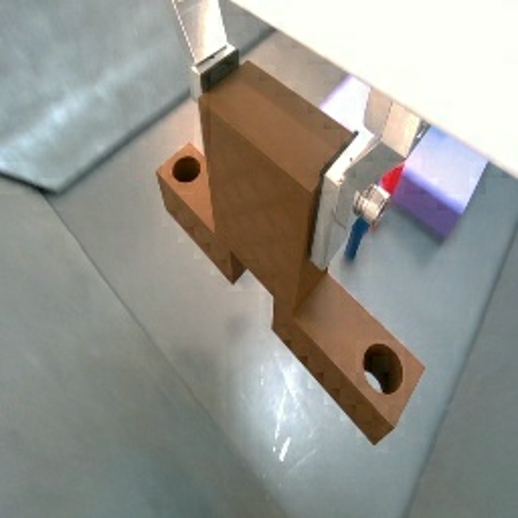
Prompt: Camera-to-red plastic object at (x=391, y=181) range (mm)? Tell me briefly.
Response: About 399 mm from the camera.

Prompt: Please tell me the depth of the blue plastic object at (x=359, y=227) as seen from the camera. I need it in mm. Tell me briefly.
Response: Estimated at 391 mm.

